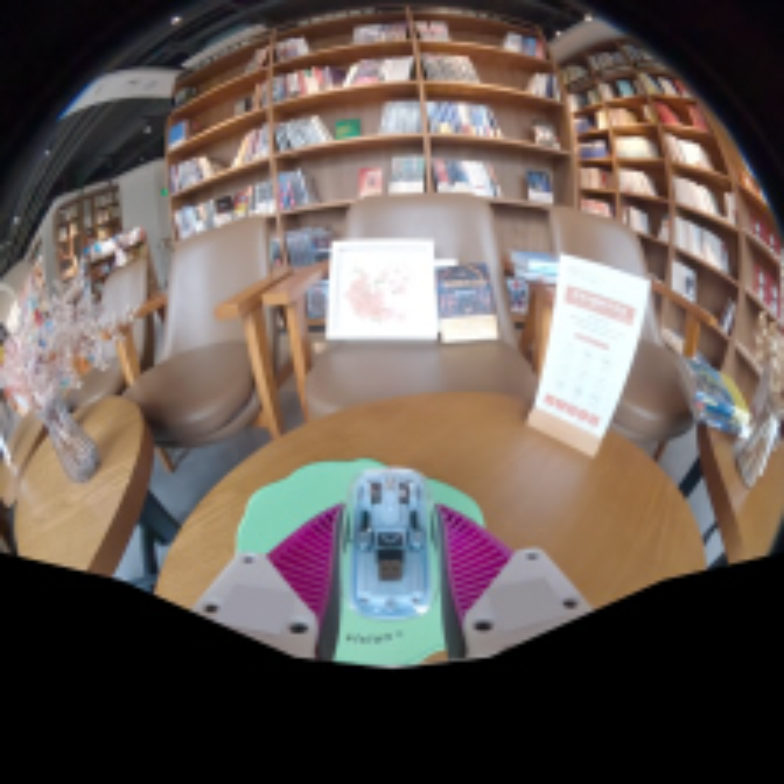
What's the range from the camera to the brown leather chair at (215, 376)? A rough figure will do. 74 centimetres
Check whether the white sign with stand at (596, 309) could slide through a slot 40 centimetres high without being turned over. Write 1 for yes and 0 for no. 1
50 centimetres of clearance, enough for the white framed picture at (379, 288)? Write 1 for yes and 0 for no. 1
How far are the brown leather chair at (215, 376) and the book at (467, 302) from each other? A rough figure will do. 72 centimetres
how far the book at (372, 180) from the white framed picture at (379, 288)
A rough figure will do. 130 centimetres
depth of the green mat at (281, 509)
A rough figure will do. 29 centimetres
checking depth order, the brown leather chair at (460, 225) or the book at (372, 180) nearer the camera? the brown leather chair
